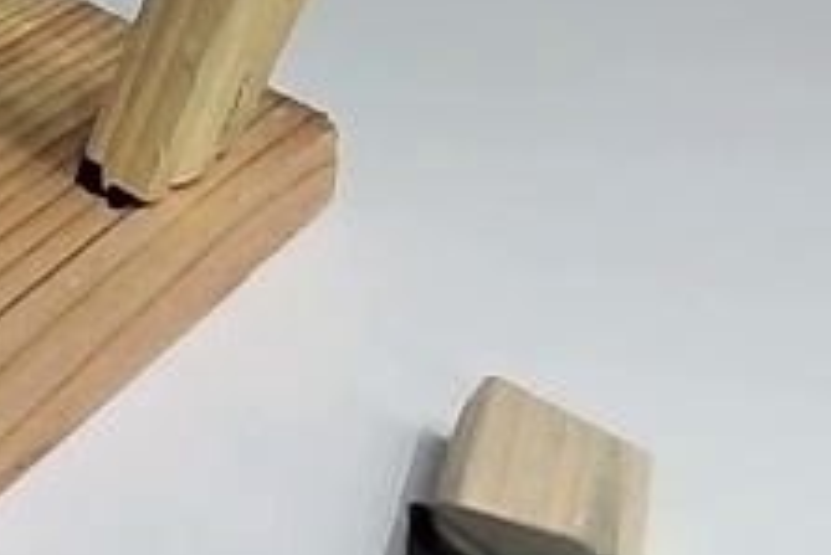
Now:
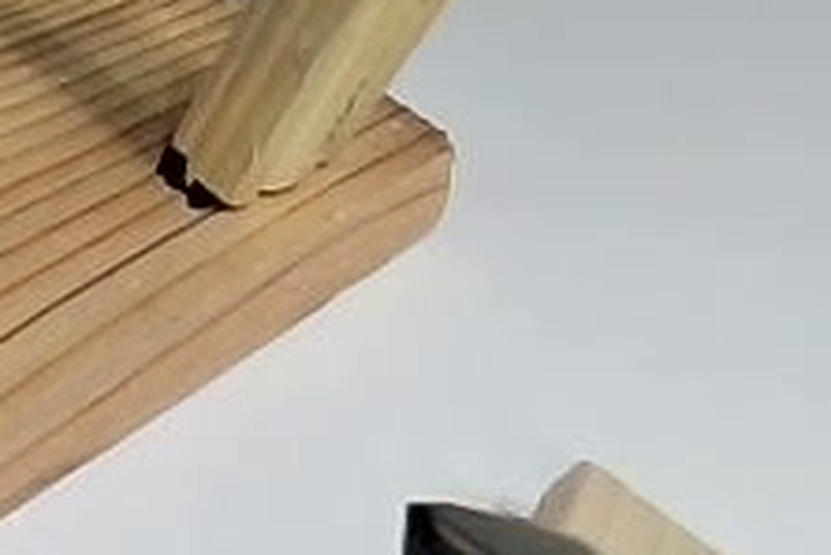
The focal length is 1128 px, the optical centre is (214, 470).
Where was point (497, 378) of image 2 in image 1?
[408, 323]
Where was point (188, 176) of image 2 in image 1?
[104, 182]
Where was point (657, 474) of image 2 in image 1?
[561, 385]
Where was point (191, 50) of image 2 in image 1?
[88, 71]
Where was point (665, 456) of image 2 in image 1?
[566, 368]
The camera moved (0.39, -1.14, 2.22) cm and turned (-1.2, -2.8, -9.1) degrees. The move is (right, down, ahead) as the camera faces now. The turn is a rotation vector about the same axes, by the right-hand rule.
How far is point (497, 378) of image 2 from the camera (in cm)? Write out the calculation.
In image 1: (408, 323)
Lens distortion: small
With the camera's turn undone = (408, 323) rotated by (1.2, 2.8, 9.1) degrees = (489, 335)
Shift in y = 335 - 378 = -43 px
Pixels from centre = 335 - 470 = -135 px
Depth = (focal length · move down - pixels from centre · move ahead) / shift = (1128 · (-1.14) - (-135) · 2.22) / (-43) = (-1285.92 - (-299.7)) / (-43) = -986.22 / (-43) = 22.9 cm
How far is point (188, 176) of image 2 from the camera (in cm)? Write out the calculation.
In image 1: (104, 182)
Lens distortion: small
With the camera's turn undone = (104, 182) rotated by (1.2, 2.8, 9.1) degrees = (208, 148)
Shift in y = 148 - 176 = -28 px
Pixels from centre = 148 - 470 = -322 px
Depth = (focal length · move down - pixels from centre · move ahead) / shift = (1128 · (-1.14) - (-322) · 2.22) / (-28) = (-1285.92 - (-714.84)) / (-28) = -571.08 / (-28) = 20.4 cm
